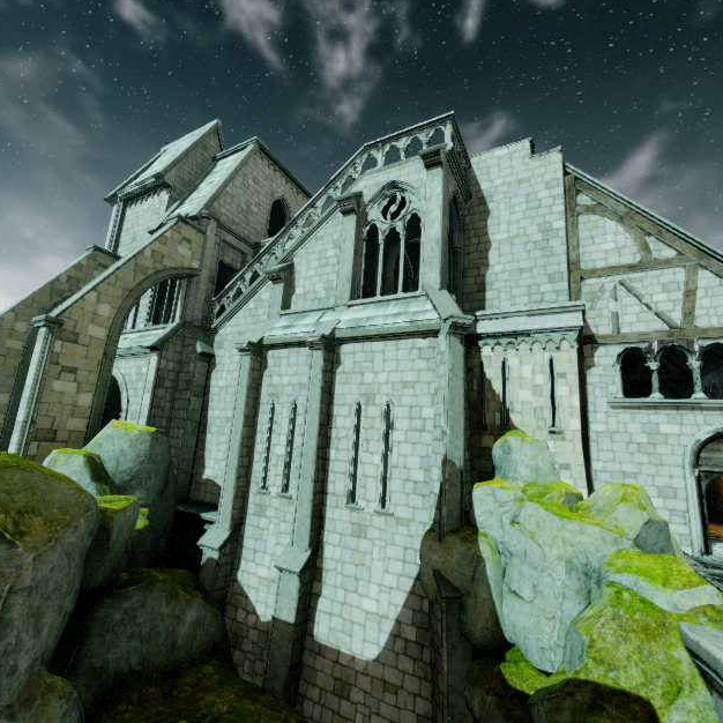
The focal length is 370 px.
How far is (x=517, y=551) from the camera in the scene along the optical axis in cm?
767

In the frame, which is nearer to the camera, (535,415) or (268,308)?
(535,415)

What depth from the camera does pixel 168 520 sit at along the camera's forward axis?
13159mm

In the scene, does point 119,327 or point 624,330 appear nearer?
point 624,330

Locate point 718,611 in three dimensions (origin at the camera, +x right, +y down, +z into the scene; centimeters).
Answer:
(502, 351, 515)

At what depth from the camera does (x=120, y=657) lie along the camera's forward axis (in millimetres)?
8218

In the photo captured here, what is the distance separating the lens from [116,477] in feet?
38.0

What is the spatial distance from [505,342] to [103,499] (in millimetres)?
12379

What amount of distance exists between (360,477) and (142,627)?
6216mm

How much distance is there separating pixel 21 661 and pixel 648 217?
60.6 ft

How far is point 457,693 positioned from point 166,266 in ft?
56.1

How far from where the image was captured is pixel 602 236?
12.7m

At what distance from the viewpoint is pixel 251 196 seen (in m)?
20.5

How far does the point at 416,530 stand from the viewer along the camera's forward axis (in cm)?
947

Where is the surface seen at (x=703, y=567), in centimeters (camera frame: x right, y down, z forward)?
(788, 474, 844)

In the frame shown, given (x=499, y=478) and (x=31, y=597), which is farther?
(x=499, y=478)

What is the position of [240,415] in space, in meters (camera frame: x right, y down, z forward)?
(-4.12, 1.84, 12.62)

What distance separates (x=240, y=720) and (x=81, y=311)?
12.8 metres

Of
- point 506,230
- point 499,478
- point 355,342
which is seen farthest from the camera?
point 506,230

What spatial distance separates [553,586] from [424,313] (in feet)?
23.0

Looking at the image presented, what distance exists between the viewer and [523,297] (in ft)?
42.5

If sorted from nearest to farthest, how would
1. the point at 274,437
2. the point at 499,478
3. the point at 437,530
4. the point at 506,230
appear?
1. the point at 437,530
2. the point at 499,478
3. the point at 274,437
4. the point at 506,230

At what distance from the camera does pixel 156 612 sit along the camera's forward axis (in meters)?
8.99
